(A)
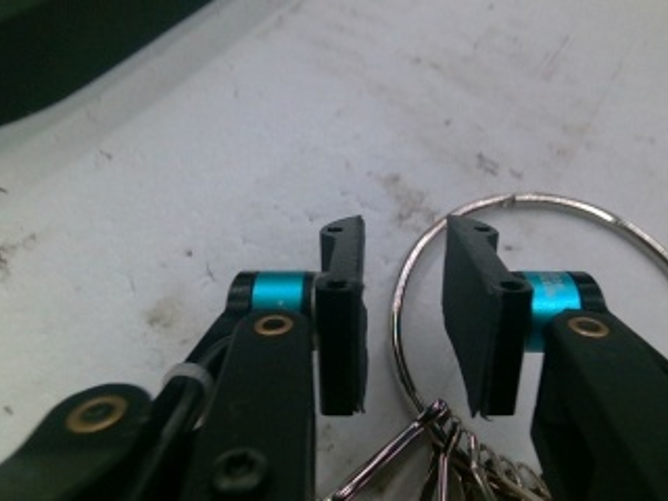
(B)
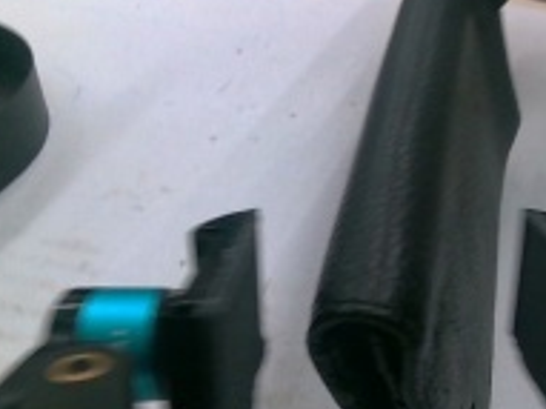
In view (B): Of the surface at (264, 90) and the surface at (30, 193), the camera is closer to the surface at (30, 193).
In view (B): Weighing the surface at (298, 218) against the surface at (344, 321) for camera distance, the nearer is the surface at (344, 321).
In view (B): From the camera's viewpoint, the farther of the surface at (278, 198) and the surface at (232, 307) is the surface at (278, 198).
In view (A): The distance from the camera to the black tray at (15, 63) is 5.5 inches.
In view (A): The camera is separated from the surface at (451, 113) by 6.0 inches.
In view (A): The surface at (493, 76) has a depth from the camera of 6.4 inches.
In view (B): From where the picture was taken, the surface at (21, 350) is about 7.9 inches away.
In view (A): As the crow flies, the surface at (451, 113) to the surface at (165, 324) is 4.4 inches.
